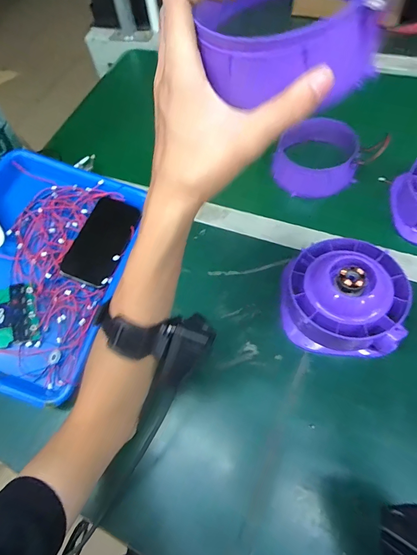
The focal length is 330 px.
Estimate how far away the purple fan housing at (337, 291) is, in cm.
40.2
